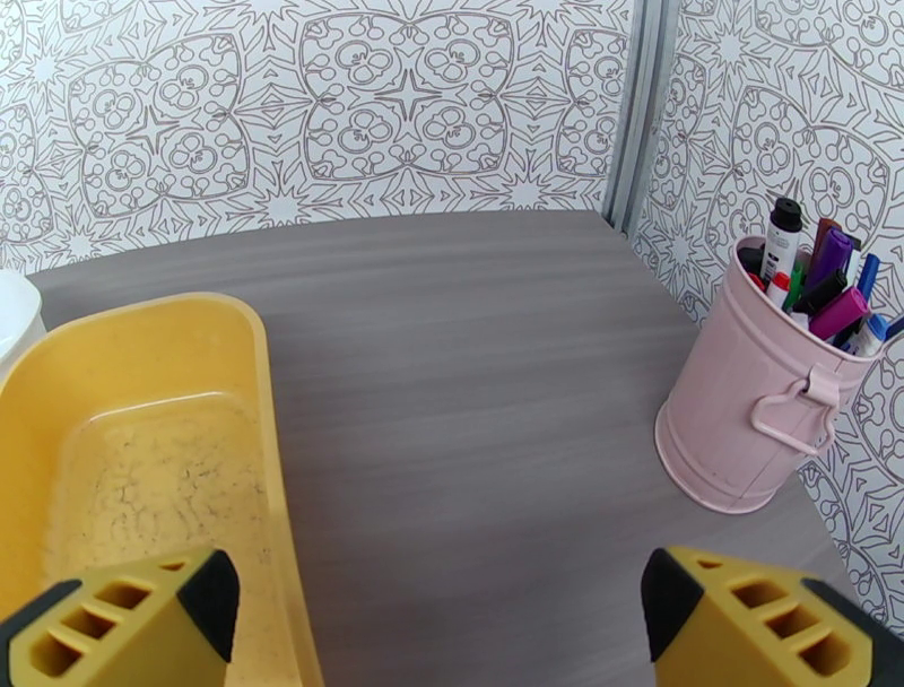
Is the yellow tub at x=147, y=475 past the 9.7 centimetres mark from the gripper's fingertips when measured in a straight line? True or false? true
In the photo, does the pink pen cup at x=746, y=418 lie right or left of the yellow tub at x=147, y=475? right
Would a 4.2 centimetres forward shift leave the gripper's fingertips beyond the pink pen cup at x=746, y=418? True or false? false
